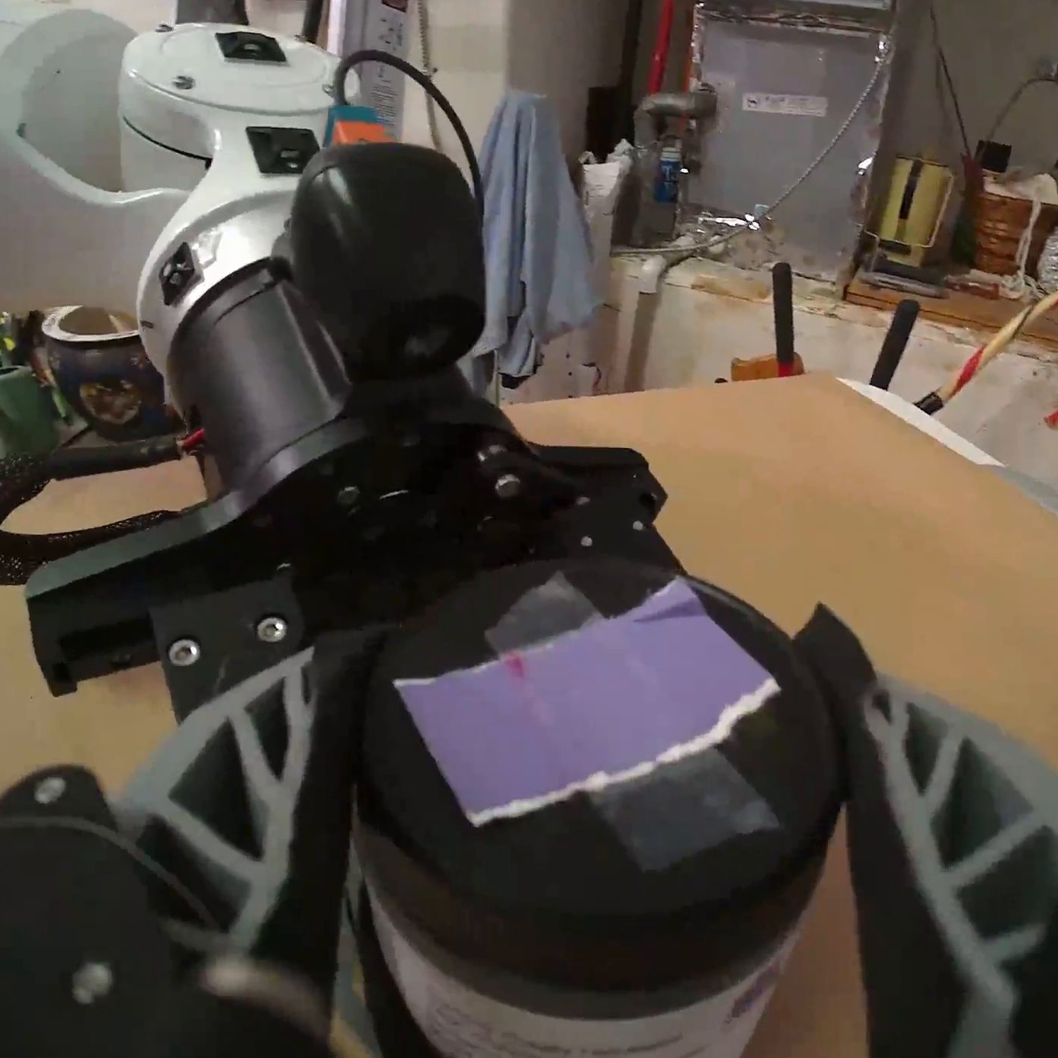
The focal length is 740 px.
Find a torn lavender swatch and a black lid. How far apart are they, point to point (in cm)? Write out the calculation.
Torn lavender swatch: pixel (584, 711), depth ≈ 9.8 cm
Black lid: pixel (543, 895), depth ≈ 7.8 cm
Offset in the image plane ≈ 1.5 cm
Depth offset = 9.8 − 7.8 = 2.0 cm
Straight-line distance = √(offset in the image plane² + depth offset²) = √(1.5² + 2.0²) = 2.5 cm
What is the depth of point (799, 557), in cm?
27.2
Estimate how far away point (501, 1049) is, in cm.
9.2
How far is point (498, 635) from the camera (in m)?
0.107
